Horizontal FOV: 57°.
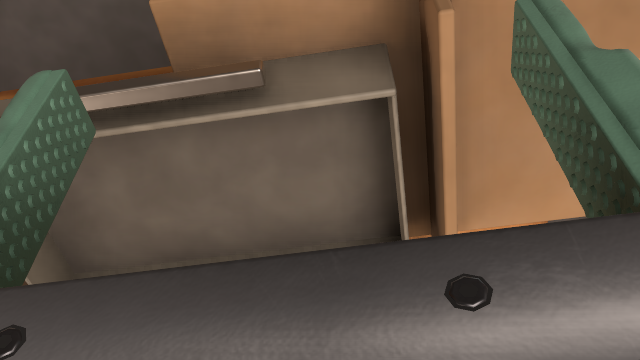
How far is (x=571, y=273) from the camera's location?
0.060 metres

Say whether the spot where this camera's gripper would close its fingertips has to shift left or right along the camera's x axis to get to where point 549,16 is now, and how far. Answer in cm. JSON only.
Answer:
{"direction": "right", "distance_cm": 5.7}

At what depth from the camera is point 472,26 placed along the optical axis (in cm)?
35.4

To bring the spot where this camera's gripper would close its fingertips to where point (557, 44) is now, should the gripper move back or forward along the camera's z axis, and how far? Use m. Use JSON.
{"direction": "back", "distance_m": 0.030}

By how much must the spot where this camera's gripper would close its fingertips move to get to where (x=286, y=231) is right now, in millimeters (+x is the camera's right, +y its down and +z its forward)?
(-18, 67, 299)

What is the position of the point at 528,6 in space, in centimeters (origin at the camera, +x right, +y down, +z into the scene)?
(4.8, -4.0, 13.5)

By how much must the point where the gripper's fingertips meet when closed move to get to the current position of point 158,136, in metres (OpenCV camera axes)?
(-0.100, -0.001, 0.242)

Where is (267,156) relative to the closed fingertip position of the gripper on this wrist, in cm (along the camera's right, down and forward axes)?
(-2.8, 1.2, 25.4)

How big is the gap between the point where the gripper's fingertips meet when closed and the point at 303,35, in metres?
0.215

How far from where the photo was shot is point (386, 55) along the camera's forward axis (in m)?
0.345

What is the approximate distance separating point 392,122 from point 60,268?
28.6cm

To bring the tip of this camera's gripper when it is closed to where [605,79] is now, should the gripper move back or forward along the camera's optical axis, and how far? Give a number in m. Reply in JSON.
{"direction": "back", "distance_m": 0.044}

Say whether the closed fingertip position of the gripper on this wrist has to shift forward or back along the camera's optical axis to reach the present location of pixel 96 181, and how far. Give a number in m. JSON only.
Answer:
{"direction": "forward", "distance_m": 0.266}

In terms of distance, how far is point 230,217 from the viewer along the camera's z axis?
439 mm

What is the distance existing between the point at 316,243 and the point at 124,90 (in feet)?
0.646

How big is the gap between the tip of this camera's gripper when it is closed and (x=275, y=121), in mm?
237

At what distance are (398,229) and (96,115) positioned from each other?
0.230 m

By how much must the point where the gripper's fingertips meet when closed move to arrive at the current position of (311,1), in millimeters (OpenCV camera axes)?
(3, -76, 193)

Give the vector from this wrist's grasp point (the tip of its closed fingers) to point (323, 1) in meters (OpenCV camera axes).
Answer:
(0.010, -0.076, 0.193)

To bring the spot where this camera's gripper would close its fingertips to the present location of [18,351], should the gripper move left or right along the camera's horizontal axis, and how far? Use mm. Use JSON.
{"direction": "left", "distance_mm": 25}
